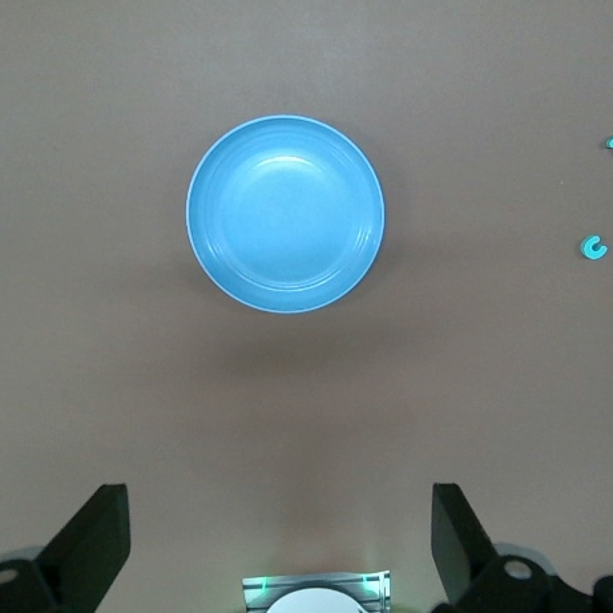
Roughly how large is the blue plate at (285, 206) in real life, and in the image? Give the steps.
Real size ~ 19.6 cm
Opposite edges: (285, 116), (285, 313)
Apparent size = 313 - 116 = 197 px
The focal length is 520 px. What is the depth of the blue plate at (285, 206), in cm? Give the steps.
Distance from the camera = focal length * real size / apparent size = 520 * 19.6 / 197 = 51.7 cm
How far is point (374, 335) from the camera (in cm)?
57.8
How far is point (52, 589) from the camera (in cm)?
10.9
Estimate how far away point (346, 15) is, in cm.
48.3
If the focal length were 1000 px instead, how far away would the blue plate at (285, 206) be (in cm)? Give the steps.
Distance from the camera = focal length * real size / apparent size = 1000 * 19.6 / 197 = 99.5 cm
